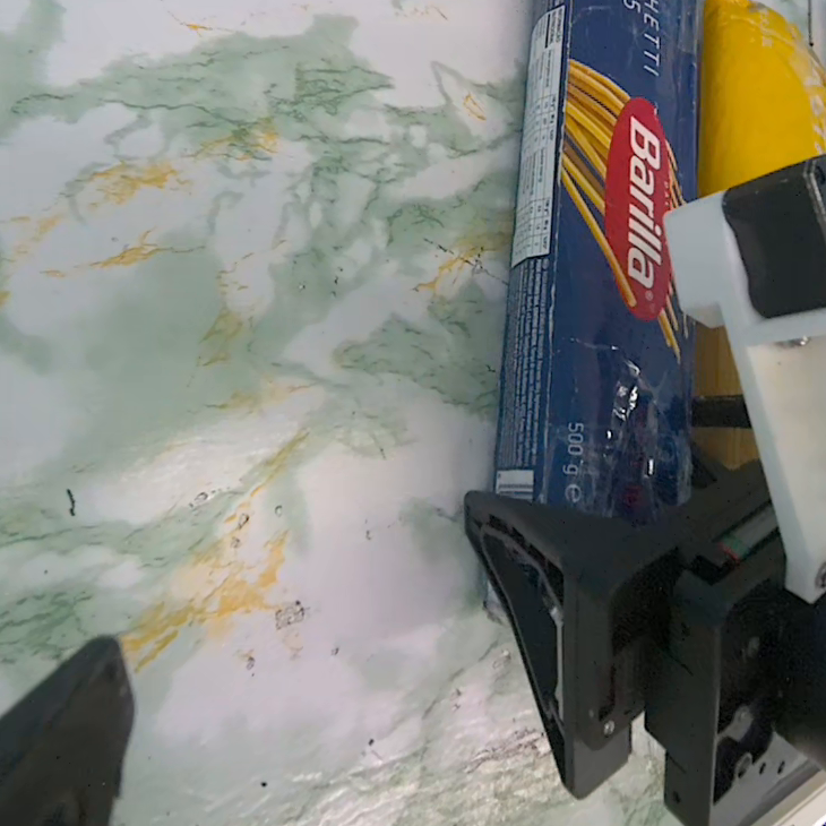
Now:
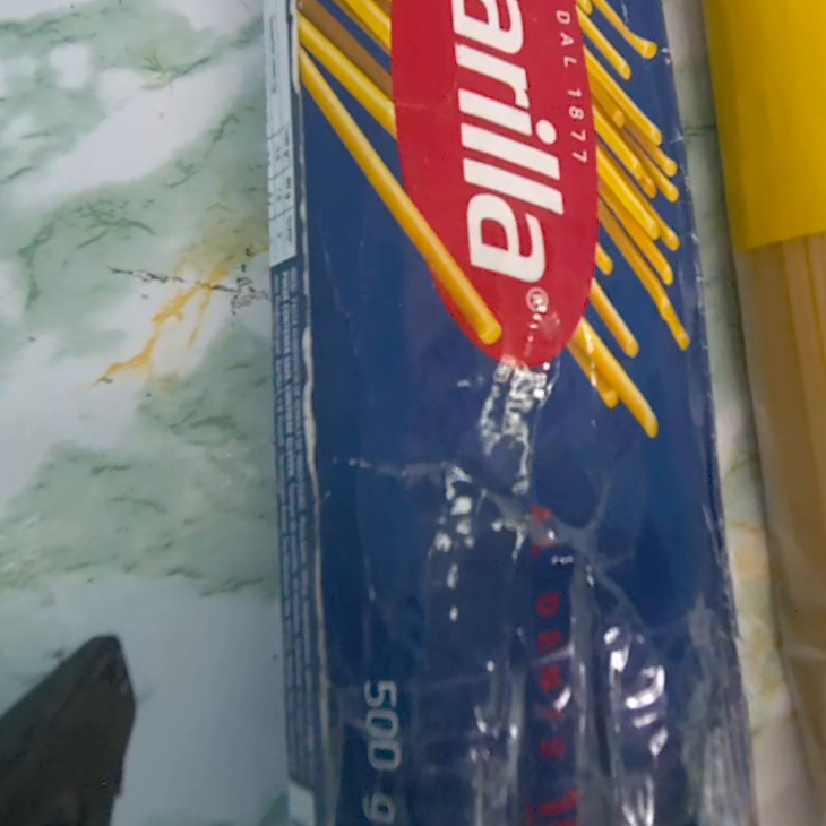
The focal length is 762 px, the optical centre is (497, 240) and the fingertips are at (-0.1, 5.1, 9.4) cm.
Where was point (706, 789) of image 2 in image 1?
[685, 499]
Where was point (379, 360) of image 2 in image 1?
[586, 303]
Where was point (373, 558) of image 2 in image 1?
[578, 377]
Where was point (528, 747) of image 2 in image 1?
[626, 462]
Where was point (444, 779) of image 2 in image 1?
[598, 460]
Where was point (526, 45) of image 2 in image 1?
[653, 192]
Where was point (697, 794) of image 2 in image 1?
[678, 498]
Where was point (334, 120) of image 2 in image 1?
[576, 203]
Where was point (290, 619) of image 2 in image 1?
[521, 405]
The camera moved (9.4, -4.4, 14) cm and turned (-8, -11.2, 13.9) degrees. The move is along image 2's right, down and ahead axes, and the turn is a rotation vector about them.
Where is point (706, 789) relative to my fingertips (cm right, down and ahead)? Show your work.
Same point in image 1: (685, 499)
Lens distortion: small
Without the rotation = (685, 499) rotated by (8, 11.2, -13.9) degrees = (891, 328)
Shift in y = 328 − 789 = -461 px
Pixels from centre = 328 − 240 = 88 px
Depth = (focal length × move down − pixels from centre × move ahead) / shift = (762 × (-4.4) − 88 × 14) / (-461) = (-3352.8 − 1232) / (-461) = -4584.8 / (-461) = 9.9 cm
Right of the camera ≈ 2.7 cm
Down from the camera ≈ 6.7 cm
From the fingertips = (right, down, depth) − fingertips = (2.7, 6.7, 9.9) − (-0.1, 5.1, 9.4) = (2.8, 1.6, 0.5) cm
Between the fingers? maybe
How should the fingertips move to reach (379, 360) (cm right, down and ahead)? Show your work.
Same point in image 1: (586, 303)
Lens distortion: small
Without the rotation = (586, 303) rotated by (8, 11.2, -13.9) degrees = (742, 155)
Shift in x = 742 − 379 = 363 px
Pixels from centre = 742 − 497 = 245 px
Depth = (focal length × move right − pixels from centre × move ahead) / shift = (762 × 9.4 − 245 × 14) / 363 = (7162.8 − 3430) / 363 = 3732.8 / 363 = 10.3 cm
Right of the camera = (x − centre x) × depth / focal length = (379 − 497) × 10.3 / 762 = -1.6 cm
Down from the camera = (y − centre y) × depth / focal length = (360 − 240) × 10.3 / 762 = 1.6 cm
From the fingertips = (right, down, depth) − fingertips = (-1.6, 1.6, 10.3) − (-0.1, 5.1, 9.4) = (-1.5, -3.5, 0.9) cm
Between the fingers? no
